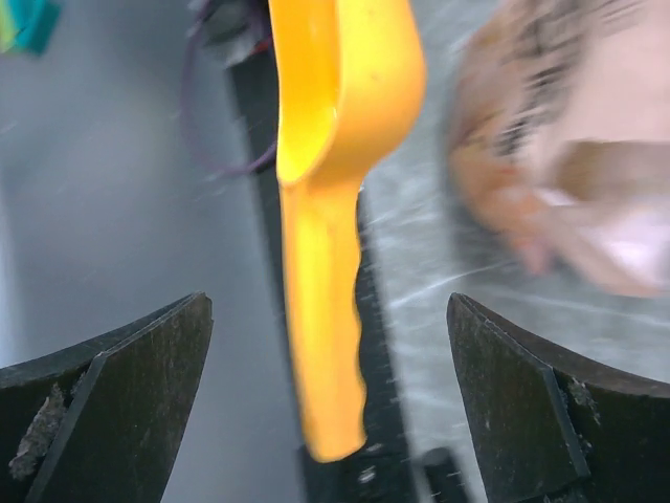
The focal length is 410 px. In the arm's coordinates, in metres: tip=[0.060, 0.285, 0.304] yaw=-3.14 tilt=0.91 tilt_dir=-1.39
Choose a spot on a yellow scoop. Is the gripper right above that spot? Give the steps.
Yellow scoop: pixel (350, 55)
Where the gripper would land: (328, 300)
Error right in the picture: about 0.016 m
Error up in the picture: about 0.070 m
Picture right, in the arm's axes = (cos(yaw), sin(yaw)) = (cos(-3.14), sin(-3.14)) = (-1.000, -0.002)
Picture up, in the arm's axes = (-sin(yaw), cos(yaw)) = (0.002, -1.000)
Move = error right * picture right + error up * picture up = 0.016 * (-1.000, -0.002) + 0.070 * (0.002, -1.000) = (-0.016, -0.070) m
Target = tip + move = (0.060, 0.285) + (-0.016, -0.070) = (0.044, 0.215) m
Distance to move = sqrt((-0.016)^2 + (-0.070)^2) = 0.072 m
Lined up (within 0.02 m)? 0.072 >= 0.02, so no
